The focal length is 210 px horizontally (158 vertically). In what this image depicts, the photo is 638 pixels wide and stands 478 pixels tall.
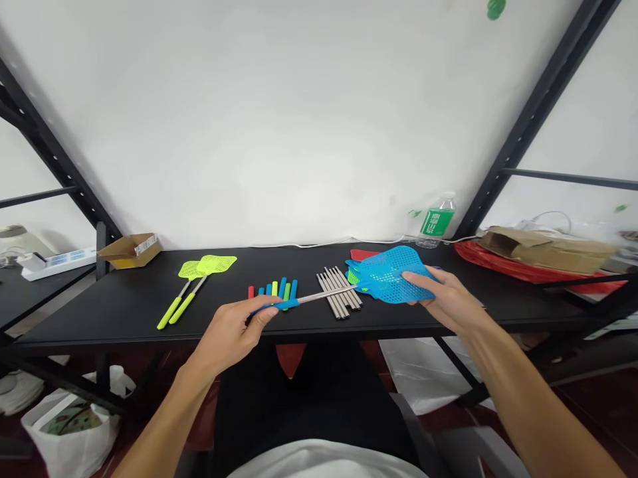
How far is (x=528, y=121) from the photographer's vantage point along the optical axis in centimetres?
56.4

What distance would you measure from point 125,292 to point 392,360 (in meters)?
1.134

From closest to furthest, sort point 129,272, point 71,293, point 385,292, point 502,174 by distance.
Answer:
point 385,292 → point 71,293 → point 129,272 → point 502,174

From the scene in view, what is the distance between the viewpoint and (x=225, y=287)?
501 mm

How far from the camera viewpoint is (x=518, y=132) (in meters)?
0.583

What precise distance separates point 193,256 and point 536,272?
2.990 ft

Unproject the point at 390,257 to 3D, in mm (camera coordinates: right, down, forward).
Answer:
(108, 37, 344)

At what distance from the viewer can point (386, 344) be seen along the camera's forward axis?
110.9 centimetres

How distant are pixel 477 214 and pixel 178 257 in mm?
976

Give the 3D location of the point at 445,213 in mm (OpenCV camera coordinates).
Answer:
(358, -97, 668)

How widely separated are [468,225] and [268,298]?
764 millimetres

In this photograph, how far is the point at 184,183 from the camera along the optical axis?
0.601 metres

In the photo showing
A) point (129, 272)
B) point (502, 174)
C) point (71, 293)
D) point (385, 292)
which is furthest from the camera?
point (502, 174)

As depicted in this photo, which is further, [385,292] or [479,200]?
[479,200]

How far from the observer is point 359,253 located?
0.674 m

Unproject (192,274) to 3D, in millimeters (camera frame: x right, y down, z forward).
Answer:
(-348, 128, 537)

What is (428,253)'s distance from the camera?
29.98 inches

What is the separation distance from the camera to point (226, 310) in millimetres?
251

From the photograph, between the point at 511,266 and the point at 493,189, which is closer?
the point at 511,266

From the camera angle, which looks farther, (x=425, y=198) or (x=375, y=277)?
(x=425, y=198)

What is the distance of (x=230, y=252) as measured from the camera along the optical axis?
69.0 cm

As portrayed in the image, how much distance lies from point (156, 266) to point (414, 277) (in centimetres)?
68.1

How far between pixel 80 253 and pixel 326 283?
788mm
